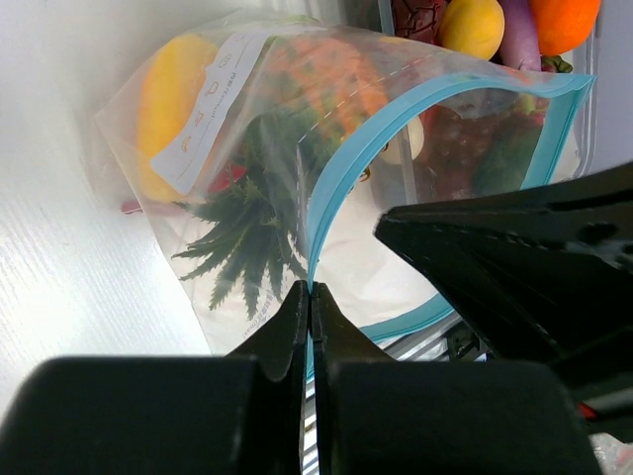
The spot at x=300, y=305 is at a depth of 115 millimetres.
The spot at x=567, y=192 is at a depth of 119 millimetres.
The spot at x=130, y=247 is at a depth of 309 millimetres.
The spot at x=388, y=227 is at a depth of 155 millimetres.
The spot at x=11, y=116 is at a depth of 256 millimetres.
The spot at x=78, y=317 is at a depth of 299 millimetres.
